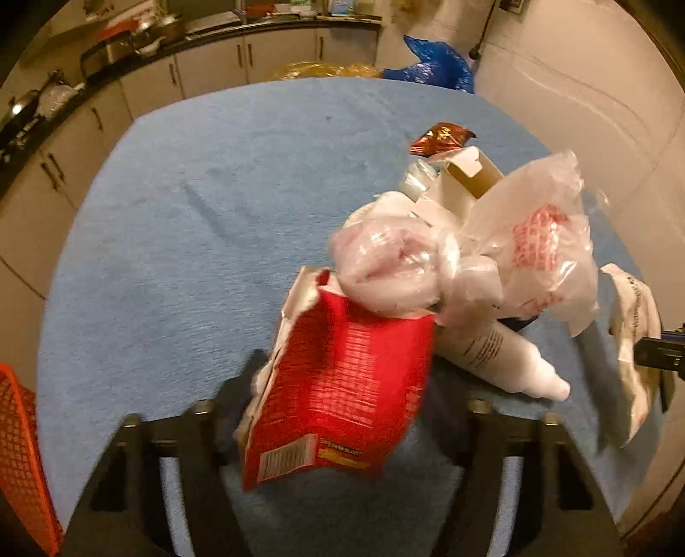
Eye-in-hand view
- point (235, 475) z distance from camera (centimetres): 9.1
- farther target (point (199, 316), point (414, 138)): point (414, 138)
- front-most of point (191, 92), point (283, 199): point (283, 199)
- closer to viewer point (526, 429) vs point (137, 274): point (526, 429)
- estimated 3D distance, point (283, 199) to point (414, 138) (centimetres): 16.8
